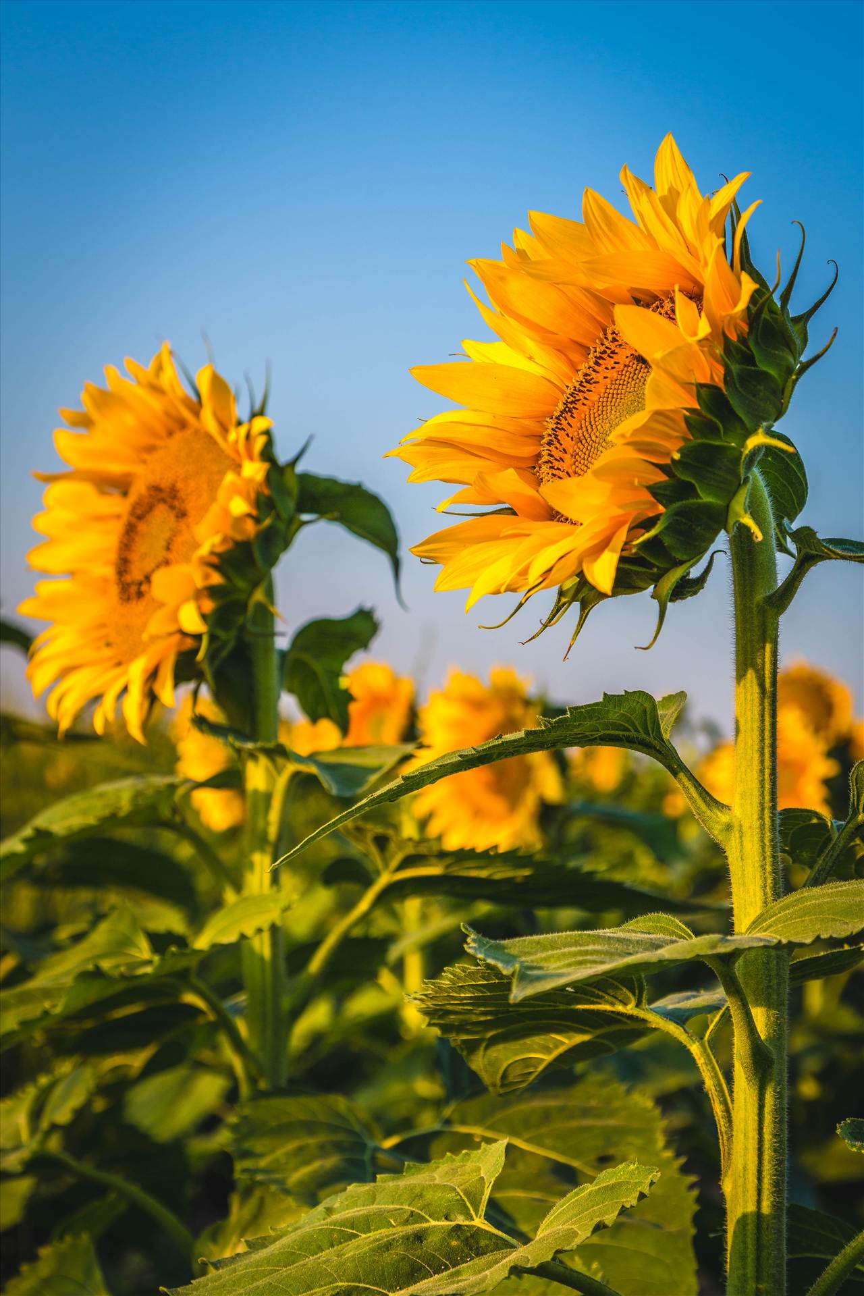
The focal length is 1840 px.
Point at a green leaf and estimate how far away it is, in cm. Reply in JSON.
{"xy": [548, 736], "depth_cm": 71.3}
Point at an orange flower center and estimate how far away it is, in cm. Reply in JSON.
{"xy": [162, 525], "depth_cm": 117.0}
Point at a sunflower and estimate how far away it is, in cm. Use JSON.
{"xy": [580, 384], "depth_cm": 81.7}
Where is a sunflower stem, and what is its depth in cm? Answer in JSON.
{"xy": [262, 854], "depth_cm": 111.2}
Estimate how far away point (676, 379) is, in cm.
73.7
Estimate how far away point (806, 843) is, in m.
0.826
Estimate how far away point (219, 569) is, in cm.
109.6
